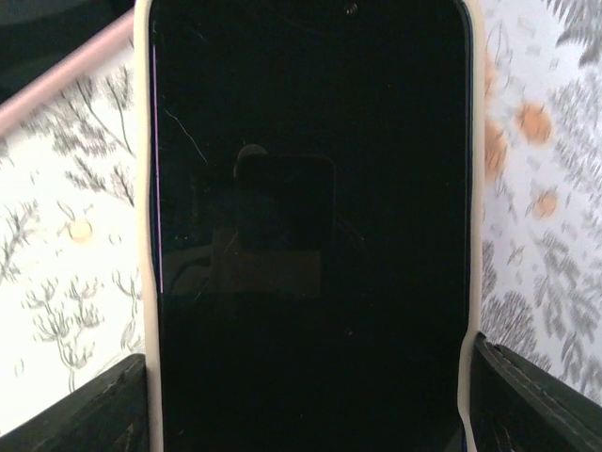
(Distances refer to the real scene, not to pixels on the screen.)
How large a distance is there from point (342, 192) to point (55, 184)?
13.6cm

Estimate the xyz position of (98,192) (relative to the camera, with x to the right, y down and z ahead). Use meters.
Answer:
(-0.085, -0.014, 0.170)

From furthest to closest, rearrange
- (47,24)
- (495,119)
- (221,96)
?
(495,119)
(47,24)
(221,96)

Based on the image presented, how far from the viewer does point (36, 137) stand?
0.166 metres

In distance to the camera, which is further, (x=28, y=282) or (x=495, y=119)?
(x=495, y=119)

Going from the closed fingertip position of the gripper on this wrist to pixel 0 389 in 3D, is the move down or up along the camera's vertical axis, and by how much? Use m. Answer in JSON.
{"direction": "down", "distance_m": 0.029}

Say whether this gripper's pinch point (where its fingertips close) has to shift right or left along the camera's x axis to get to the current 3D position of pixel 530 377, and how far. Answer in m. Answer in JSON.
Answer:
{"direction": "right", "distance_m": 0.039}

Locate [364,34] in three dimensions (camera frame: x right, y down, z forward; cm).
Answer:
(1.3, -4.1, 8.5)

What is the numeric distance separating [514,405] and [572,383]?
0.192m

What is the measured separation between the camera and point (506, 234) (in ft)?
0.705

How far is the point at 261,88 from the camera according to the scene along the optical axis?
8.3cm

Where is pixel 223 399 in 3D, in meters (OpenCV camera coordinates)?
(-0.017, 0.038, 0.087)

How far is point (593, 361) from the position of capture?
225mm

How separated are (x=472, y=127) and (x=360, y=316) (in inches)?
1.94

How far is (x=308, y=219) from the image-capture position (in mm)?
87

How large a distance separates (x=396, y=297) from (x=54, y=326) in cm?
14.5

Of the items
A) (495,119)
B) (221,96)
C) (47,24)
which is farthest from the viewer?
(495,119)

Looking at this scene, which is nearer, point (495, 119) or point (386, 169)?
point (386, 169)

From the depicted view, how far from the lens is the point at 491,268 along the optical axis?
0.696 ft

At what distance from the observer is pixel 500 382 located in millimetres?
79

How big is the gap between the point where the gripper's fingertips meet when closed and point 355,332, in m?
0.015

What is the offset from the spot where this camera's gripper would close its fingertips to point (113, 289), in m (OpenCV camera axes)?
(-0.082, -0.008, 0.075)

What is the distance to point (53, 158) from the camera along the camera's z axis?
0.167 metres

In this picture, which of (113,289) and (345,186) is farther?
(113,289)

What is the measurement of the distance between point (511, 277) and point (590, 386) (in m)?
0.082

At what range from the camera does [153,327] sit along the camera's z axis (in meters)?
0.084

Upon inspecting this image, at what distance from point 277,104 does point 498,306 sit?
0.596 feet
